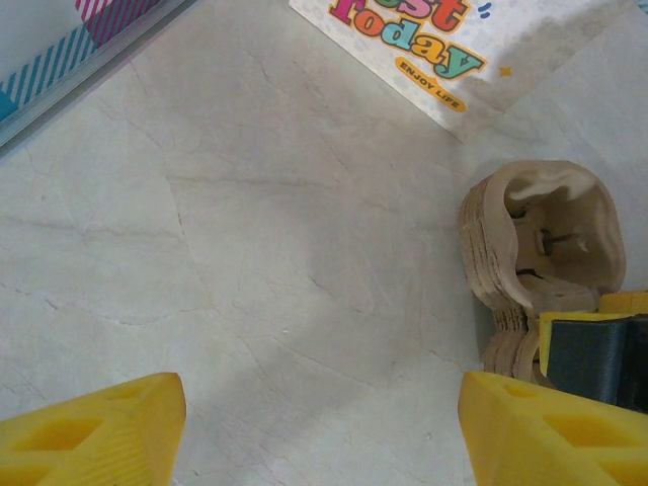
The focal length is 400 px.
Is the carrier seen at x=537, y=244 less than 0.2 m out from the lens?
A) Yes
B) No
B)
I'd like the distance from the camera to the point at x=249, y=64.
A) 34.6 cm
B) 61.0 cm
A)
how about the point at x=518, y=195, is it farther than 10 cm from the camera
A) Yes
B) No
A)
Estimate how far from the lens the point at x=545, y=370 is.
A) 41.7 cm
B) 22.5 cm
B)
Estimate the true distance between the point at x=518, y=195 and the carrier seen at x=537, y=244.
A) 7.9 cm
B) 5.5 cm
B)
